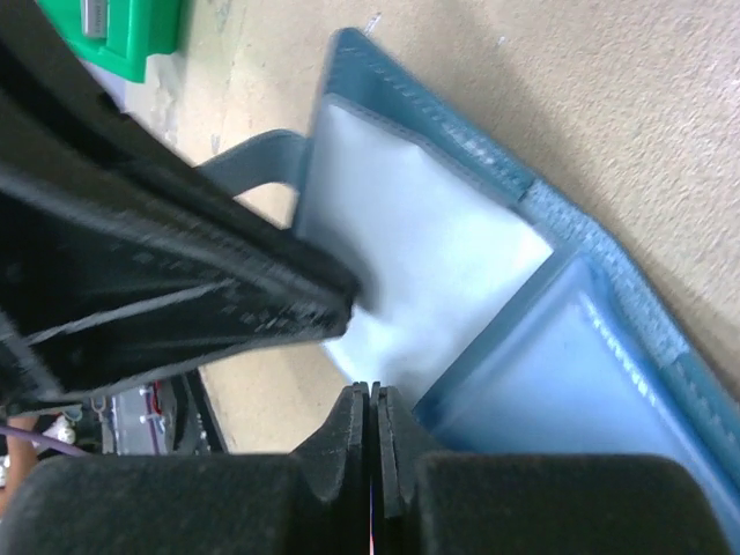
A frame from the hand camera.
The remaining forward travel before the fingers are even with the green tray at (102, 52) is 25 cm.
The left-right offset of the green tray at (102, 52) with respect to the end effector is 18 cm to the left.
